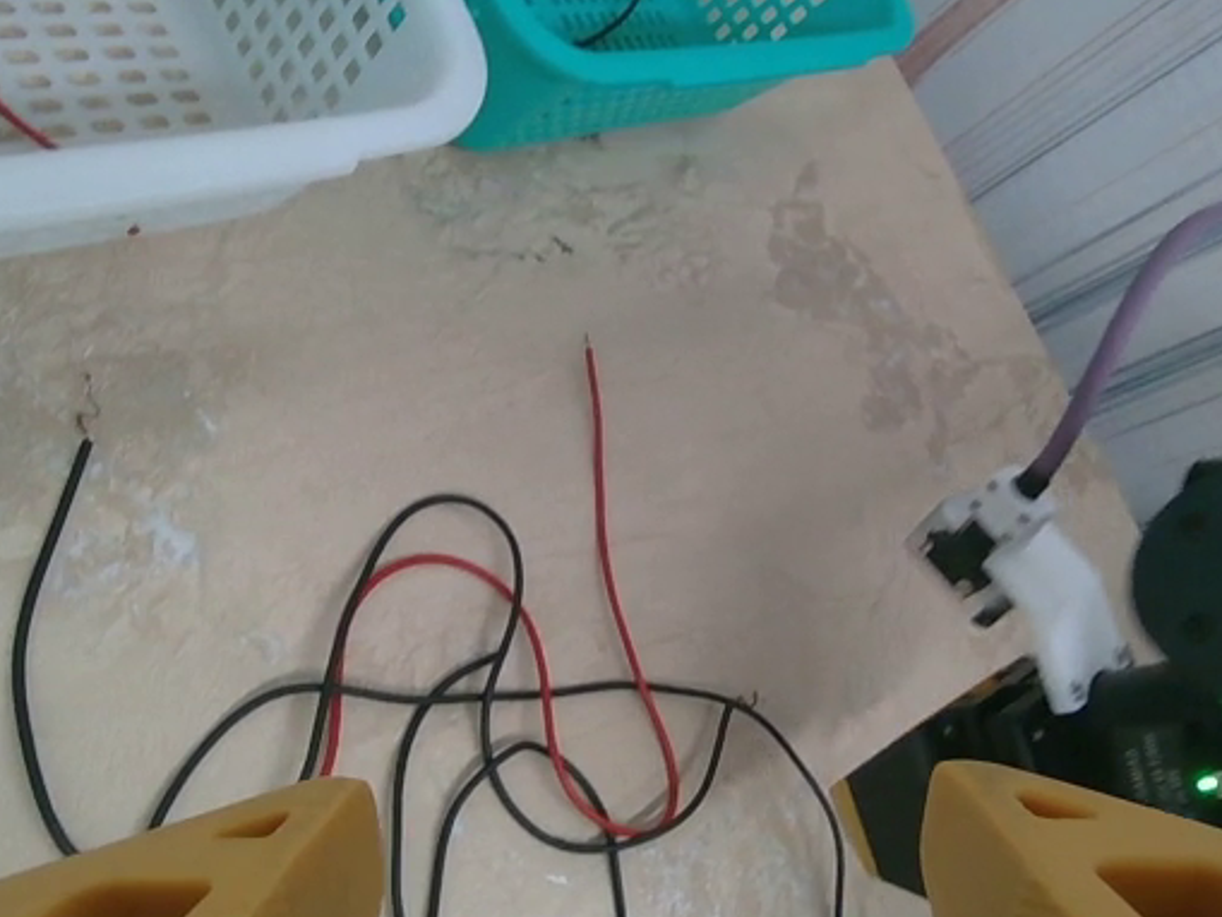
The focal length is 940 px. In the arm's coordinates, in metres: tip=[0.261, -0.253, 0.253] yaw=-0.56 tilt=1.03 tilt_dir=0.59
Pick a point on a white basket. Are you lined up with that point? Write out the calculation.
White basket: at (217, 51)
Spot straight below the gripper: (187, 869)
Error right in the picture: about -0.049 m (as if seen from straight overhead; perspective puts the point's pixel right of the landing spot)
Error up in the picture: about 0.284 m
Picture right, in the arm's axes = (cos(yaw), sin(yaw)) = (cos(-0.56), sin(-0.56)) = (0.847, -0.531)
Picture up, in the arm's axes = (-sin(yaw), cos(yaw)) = (0.531, 0.847)
Move = error right * picture right + error up * picture up = -0.049 * (0.847, -0.531) + 0.284 * (0.531, 0.847) = (0.109, 0.267) m
Goal = tip + move = (0.261, -0.253) + (0.109, 0.267) = (0.370, 0.014) m
Length of the move = sqrt(0.109^2 + 0.267^2) = 0.288 m
Lined up (within 0.02 m)? 0.288 >= 0.02, so no
